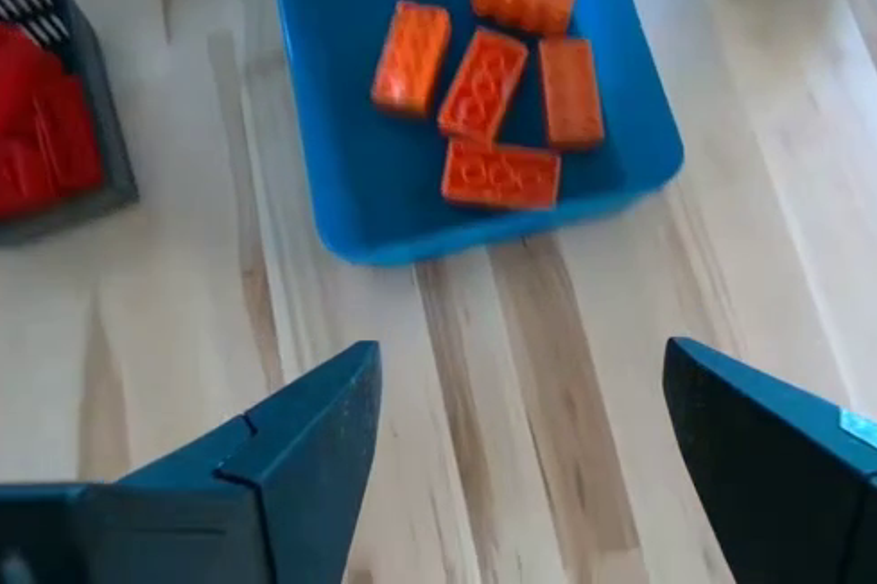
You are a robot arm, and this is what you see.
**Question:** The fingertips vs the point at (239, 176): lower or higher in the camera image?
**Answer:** Lower

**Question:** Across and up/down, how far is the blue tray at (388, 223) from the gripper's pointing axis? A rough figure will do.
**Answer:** Left: 6 cm; down: 5 cm

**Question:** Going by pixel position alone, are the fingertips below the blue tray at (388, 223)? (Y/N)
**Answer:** Y

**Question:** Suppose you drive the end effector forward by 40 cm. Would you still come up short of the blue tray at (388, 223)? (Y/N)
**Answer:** N

